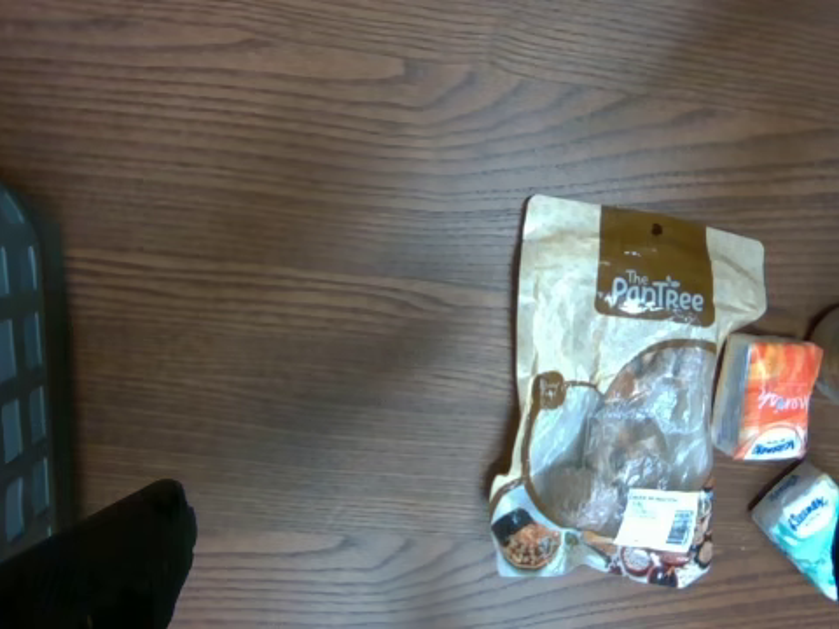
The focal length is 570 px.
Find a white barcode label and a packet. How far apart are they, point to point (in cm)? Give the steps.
White barcode label: at (659, 516), depth: about 33.6 cm
Packet: at (640, 282), depth: about 32.0 cm
Gap in the image plane: about 13.9 cm
Depth gap = 33.6 - 32.0 = 1.6 cm
Straight-line distance = sqrt(gap in the image plane^2 + depth gap^2) = sqrt(13.9^2 + 1.6^2) = 14.0 cm
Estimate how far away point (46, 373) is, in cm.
28.5
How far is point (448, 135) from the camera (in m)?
0.323
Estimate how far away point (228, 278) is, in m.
0.320
